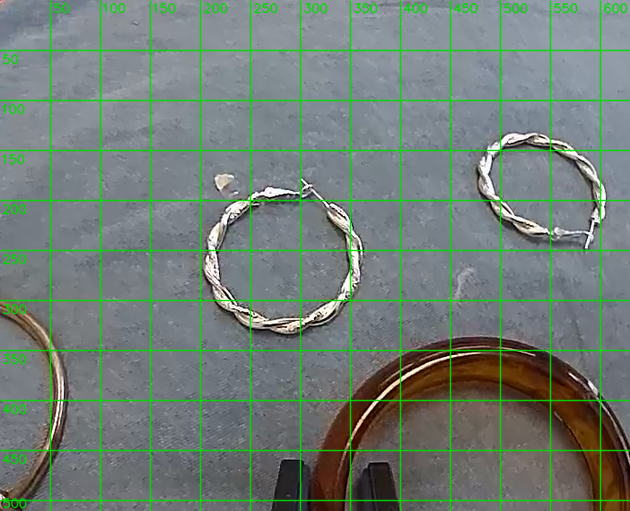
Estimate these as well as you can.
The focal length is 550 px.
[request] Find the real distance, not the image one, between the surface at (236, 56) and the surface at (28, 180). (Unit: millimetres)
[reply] approx. 78 mm
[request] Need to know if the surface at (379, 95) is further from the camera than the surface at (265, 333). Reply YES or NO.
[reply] YES
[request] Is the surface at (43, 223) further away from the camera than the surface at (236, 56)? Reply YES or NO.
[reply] NO
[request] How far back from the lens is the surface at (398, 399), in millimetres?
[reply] approx. 117 mm
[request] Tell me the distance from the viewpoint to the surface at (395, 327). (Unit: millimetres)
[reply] approx. 128 mm
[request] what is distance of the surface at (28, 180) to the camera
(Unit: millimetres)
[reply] approx. 148 mm
